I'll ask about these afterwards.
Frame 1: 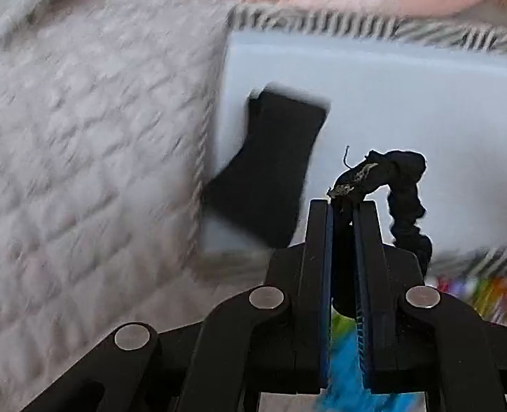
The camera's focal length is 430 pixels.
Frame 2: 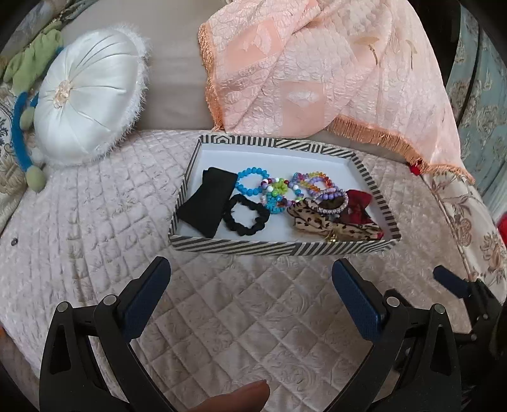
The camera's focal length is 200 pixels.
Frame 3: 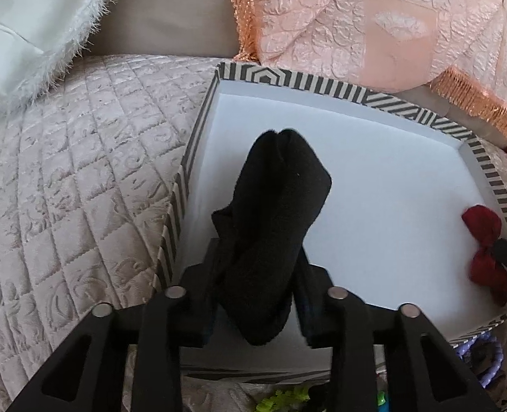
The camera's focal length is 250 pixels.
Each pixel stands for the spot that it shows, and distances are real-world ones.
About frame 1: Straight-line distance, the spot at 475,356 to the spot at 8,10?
42.0 centimeters
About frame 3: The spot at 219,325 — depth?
11.7 centimeters
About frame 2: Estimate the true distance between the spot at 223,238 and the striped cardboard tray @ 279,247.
7.4 centimeters
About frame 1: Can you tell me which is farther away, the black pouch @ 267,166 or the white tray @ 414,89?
The white tray
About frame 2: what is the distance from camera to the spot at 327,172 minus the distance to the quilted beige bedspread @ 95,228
13.4 centimeters
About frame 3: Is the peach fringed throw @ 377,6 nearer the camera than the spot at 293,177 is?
No
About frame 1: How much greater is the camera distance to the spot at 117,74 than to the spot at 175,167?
5.6 centimeters
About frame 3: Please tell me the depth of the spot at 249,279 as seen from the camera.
9.0 centimeters
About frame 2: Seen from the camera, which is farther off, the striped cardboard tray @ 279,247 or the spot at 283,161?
The spot at 283,161
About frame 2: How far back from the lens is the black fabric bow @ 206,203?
24.1 centimeters
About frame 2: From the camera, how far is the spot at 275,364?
14.9 centimeters
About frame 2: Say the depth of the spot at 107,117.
29.2 centimeters
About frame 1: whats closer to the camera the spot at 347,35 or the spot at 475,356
The spot at 475,356
